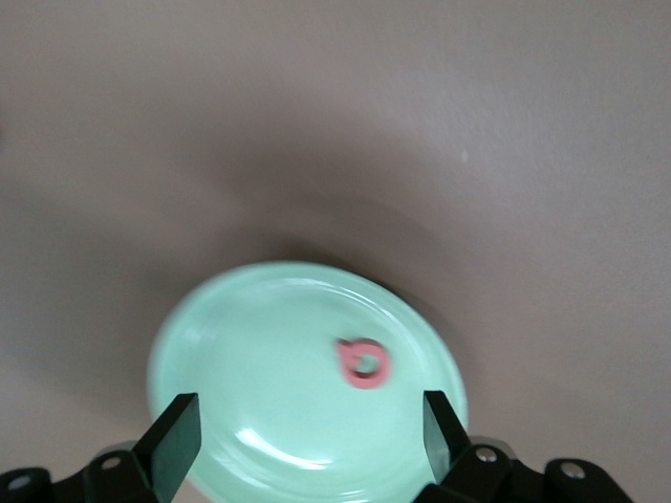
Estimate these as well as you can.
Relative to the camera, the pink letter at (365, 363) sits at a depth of 0.259 m.
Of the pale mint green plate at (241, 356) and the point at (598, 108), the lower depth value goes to the point at (598, 108).
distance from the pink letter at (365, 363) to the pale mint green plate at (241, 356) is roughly 0.083 m
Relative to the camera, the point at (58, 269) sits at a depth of 0.275 m.
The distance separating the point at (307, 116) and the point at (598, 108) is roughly 0.153 m.
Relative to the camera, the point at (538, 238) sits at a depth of 0.229 m.
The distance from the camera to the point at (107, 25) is 0.229 m.
